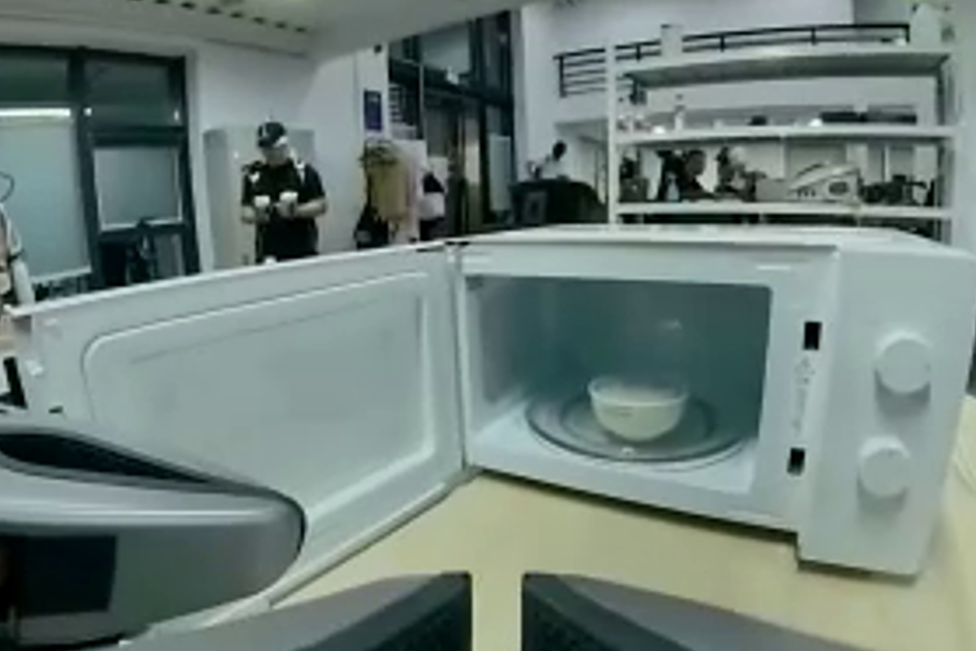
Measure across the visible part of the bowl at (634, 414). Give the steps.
Real size ≈ 9.0 cm
Edges: (592, 405), (682, 421)
Size in the image = √((682 − 592)² + (421 − 405)²) = 91 px
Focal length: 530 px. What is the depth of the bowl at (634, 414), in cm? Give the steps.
Distance from the camera = focal length × real size ÷ size in the image = 530 × 9.0 ÷ 91 = 52.4 cm
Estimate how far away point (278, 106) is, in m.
4.525
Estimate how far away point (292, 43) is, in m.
4.486
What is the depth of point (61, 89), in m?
3.265
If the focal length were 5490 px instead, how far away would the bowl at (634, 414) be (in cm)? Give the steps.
Distance from the camera = focal length × real size ÷ size in the image = 5490 × 9.0 ÷ 91 = 543.0 cm
